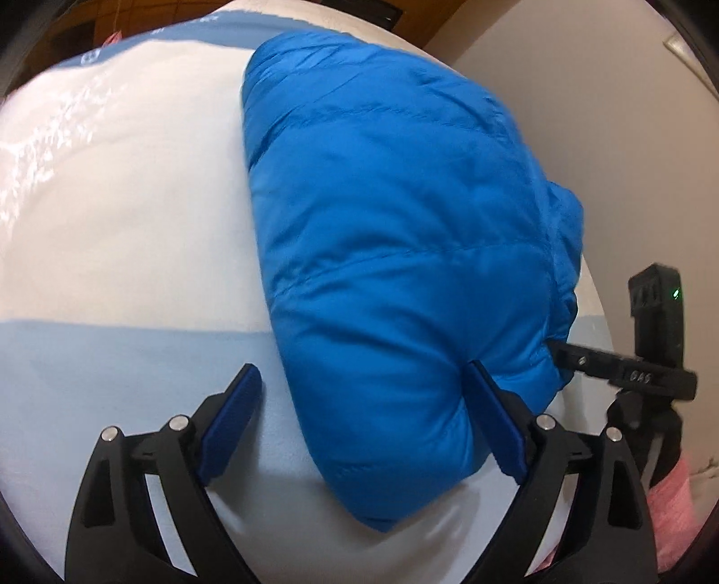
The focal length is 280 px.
How far off is pixel (295, 506) from whoever took this picture (metres)? Answer: About 0.095 m
Range to pixel (440, 389) (metres)? Answer: About 0.092 m
Where along the depth axis is pixel (361, 125), counting from the camera (metres)? Answer: About 0.099 m
Work out which of pixel (364, 223) and pixel (267, 368) is closer to the camera. Answer: Pixel (364, 223)
